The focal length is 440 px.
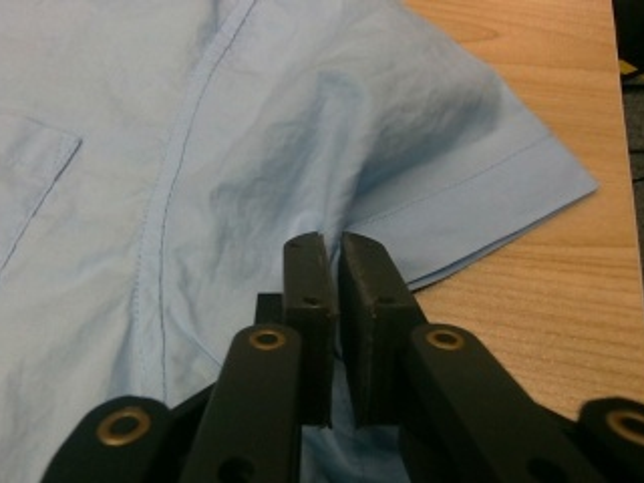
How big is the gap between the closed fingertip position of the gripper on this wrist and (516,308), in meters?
0.050

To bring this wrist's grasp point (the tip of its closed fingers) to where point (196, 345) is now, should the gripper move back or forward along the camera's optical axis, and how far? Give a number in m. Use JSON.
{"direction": "back", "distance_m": 0.021}

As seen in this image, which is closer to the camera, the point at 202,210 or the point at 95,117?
the point at 202,210

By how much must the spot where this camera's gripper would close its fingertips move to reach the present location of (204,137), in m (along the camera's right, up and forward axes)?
(-0.034, 0.038, 0.009)

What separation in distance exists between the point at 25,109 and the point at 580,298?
179 millimetres

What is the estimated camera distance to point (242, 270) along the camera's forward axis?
0.326 ft

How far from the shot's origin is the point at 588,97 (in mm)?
145

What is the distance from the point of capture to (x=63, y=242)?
11.0cm

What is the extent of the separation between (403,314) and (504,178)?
0.189ft

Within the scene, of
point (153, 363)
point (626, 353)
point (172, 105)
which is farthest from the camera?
point (172, 105)

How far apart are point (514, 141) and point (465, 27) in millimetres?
62

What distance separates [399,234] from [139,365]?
6.5cm

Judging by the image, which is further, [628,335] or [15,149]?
[15,149]

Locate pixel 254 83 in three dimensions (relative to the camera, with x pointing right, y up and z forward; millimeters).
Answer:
(-21, 49, 134)

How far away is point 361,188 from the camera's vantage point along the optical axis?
108 millimetres

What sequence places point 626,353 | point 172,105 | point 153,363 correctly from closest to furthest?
point 153,363
point 626,353
point 172,105

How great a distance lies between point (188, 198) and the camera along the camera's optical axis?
0.108 metres

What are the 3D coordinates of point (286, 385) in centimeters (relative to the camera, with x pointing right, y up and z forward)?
(-0.5, -2.0, 6.0)

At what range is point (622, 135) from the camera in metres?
0.139

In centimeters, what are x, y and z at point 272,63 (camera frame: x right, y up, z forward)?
(-1.6, 5.7, 13.8)

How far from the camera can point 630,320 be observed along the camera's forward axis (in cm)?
11.5

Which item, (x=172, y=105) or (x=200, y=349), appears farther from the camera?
(x=172, y=105)

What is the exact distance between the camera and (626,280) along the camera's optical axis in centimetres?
11.9

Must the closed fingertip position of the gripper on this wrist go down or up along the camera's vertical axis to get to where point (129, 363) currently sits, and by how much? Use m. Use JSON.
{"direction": "down", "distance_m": 0.017}

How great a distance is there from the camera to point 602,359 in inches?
4.34

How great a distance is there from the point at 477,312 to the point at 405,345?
47 millimetres

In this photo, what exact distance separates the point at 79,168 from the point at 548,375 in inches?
5.64
